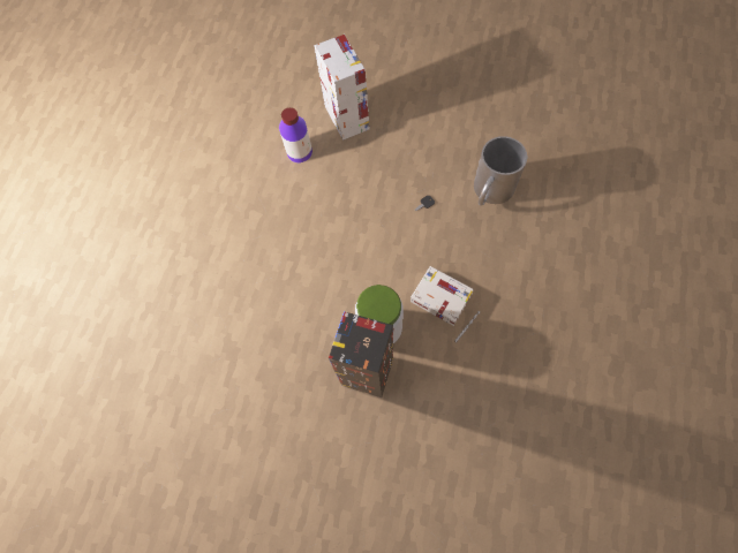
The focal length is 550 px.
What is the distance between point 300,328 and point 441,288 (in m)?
0.26

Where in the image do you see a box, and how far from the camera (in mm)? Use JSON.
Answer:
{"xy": [442, 295], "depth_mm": 946}

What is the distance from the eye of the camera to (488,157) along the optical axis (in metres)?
1.02

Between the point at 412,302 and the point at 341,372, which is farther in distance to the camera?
the point at 412,302

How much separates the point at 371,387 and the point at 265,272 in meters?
0.31

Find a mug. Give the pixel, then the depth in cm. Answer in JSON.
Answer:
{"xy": [501, 160], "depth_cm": 103.3}

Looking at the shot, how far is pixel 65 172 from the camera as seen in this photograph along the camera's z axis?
110.6 centimetres

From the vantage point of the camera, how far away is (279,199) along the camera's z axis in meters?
1.06

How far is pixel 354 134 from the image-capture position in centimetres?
110.5

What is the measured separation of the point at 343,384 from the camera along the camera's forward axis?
902 mm

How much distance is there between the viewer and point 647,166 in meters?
1.05

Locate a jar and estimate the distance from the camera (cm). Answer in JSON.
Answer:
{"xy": [382, 307], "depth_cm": 84.4}

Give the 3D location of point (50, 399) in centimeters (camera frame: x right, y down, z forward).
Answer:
(-54.5, 21.0, 93.5)

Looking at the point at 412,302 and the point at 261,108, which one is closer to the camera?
the point at 412,302

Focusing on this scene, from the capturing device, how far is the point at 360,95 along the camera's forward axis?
1008 millimetres

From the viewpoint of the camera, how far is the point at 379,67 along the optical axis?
3.842 feet

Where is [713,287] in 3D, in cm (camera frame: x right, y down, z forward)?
(60.3, 1.9, 95.8)

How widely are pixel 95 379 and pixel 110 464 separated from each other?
14.9cm

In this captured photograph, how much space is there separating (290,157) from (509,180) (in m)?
0.43

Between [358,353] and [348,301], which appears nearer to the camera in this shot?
[358,353]
